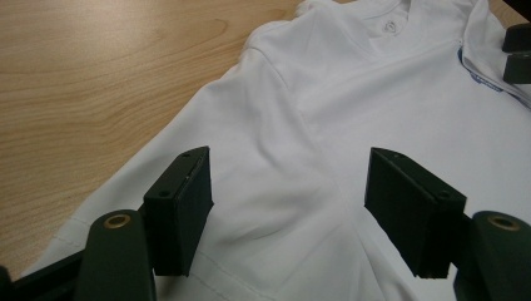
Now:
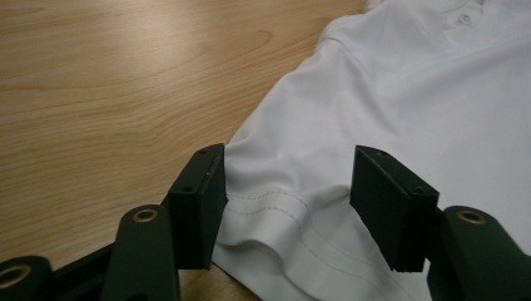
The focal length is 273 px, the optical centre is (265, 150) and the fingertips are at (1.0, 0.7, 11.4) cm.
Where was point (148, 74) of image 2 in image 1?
[100, 61]
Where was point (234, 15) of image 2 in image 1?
[190, 1]
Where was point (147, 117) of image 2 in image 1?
[101, 106]
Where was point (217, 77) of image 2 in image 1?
[173, 66]
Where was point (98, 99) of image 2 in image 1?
[45, 86]
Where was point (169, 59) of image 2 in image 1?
[123, 46]
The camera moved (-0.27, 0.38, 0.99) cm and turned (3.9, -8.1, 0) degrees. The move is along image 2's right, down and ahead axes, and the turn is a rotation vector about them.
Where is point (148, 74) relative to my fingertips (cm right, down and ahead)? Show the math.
Same point in image 1: (100, 61)
Lens distortion: small
With the camera's turn undone = (100, 61) rotated by (-3.9, 8.1, 0) degrees = (151, 87)
Parallax in y = 87 − 74 = 13 px
Pixels from centre = 87 − 150 = -63 px
Depth = (focal length × move down − pixels from centre × move ahead) / parallax = (273 × 0.38 − (-63) × 0.99) / 13 = (103.74 − (-62.37)) / 13 = 166.11 / 13 = 12.8 cm
Right of the camera = (x − centre x) × depth / focal length = (148 − 265) × 12.8 / 273 = -5.5 cm
Down from the camera = (y − centre y) × depth / focal length = (74 − 150) × 12.8 / 273 = -3.6 cm
From the fingertips = (right, down, depth) − fingertips = (-5.5, -3.6, 12.8) − (1.0, 0.7, 11.4) = (-6.5, -4.3, 1.4) cm
Would the fingertips close on that exact spot? no
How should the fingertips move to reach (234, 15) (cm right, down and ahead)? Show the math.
Same point in image 1: (190, 1)
Lens distortion: small
With the camera's turn undone = (190, 1) rotated by (-3.9, 8.1, 0) degrees = (232, 28)
Parallax in y = 28 − 15 = 13 px
Pixels from centre = 28 − 150 = -122 px
Depth = (focal length × move down − pixels from centre × move ahead) / parallax = (273 × 0.38 − (-122) × 0.99) / 13 = (103.74 − (-120.78)) / 13 = 224.52 / 13 = 17.3 cm
Right of the camera = (x − centre x) × depth / focal length = (234 − 265) × 17.3 / 273 = -2.0 cm
Down from the camera = (y − centre y) × depth / focal length = (15 − 150) × 17.3 / 273 = -8.6 cm
From the fingertips = (right, down, depth) − fingertips = (-2.0, -8.6, 17.3) − (1.0, 0.7, 11.4) = (-3.0, -9.3, 5.9) cm
Would the fingertips close on that exact spot? no
